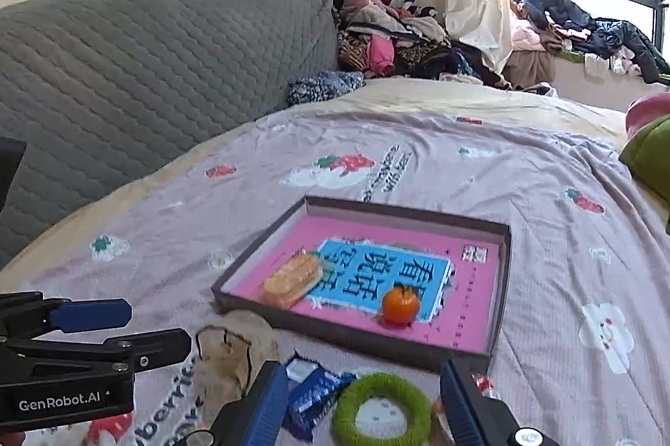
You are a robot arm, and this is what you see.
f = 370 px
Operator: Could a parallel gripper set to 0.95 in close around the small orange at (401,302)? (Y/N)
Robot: N.
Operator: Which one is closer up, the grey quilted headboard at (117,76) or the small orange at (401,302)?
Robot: small orange
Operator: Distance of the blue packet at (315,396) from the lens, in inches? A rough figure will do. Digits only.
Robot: 10
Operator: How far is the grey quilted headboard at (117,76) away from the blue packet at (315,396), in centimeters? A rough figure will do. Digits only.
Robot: 92
